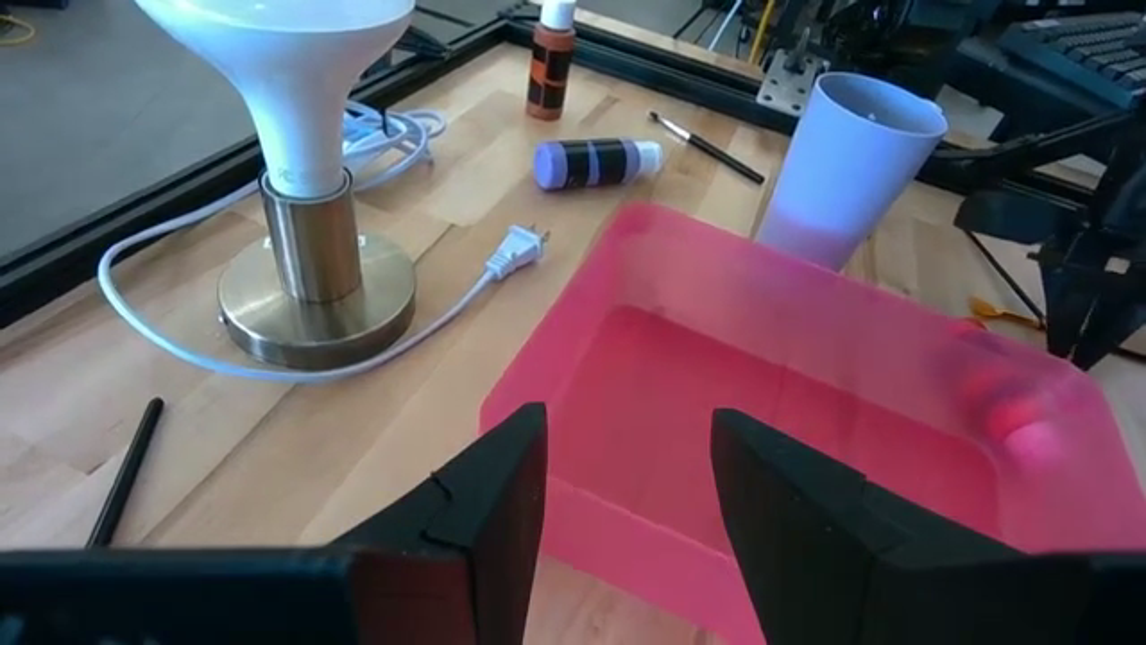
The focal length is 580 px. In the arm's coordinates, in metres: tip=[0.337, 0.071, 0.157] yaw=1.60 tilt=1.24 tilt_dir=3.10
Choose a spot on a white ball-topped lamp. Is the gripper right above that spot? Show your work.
White ball-topped lamp: pixel (316, 287)
Going straight down, the gripper lands: below the image
Offset right in the image ≈ -0.122 m
Offset up in the image ≈ 0.163 m
Image right, in the arm's axes = (cos(yaw), sin(yaw)) = (cos(1.60), sin(1.60)) = (-0.029, 1.000)
Image up, in the arm's axes = (-sin(yaw), cos(yaw)) = (-1.000, -0.029)
Move = offset right * image right + offset up * image up = -0.122 * (-0.029, 1.000) + 0.163 * (-1.000, -0.029) = (-0.159, -0.127) m
New position = tip + move = (0.337, 0.071) + (-0.159, -0.127) = (0.178, -0.056) m
Distance to move = sqrt((-0.159)^2 + (-0.127)^2) = 0.203 m
Lined up (within 0.02 m)? 0.203 >= 0.02, so no
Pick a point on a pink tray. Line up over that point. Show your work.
Pink tray: pixel (693, 325)
Going straight down, the gripper lands: below the image
Offset right in the image ≈ 0.085 m
Offset up in the image ≈ 0.202 m
Image right, in the arm's axes = (cos(yaw), sin(yaw)) = (cos(1.60), sin(1.60)) = (-0.029, 1.000)
Image up, in the arm's axes = (-sin(yaw), cos(yaw)) = (-1.000, -0.029)
Move = offset right * image right + offset up * image up = 0.085 * (-0.029, 1.000) + 0.202 * (-1.000, -0.029) = (-0.204, 0.079) m
New position = tip + move = (0.337, 0.071) + (-0.204, 0.079) = (0.133, 0.150) m
Distance to move = sqrt((-0.204)^2 + 0.079^2) = 0.219 m
Already lined up (within 0.02 m)? 0.219 >= 0.02, so no
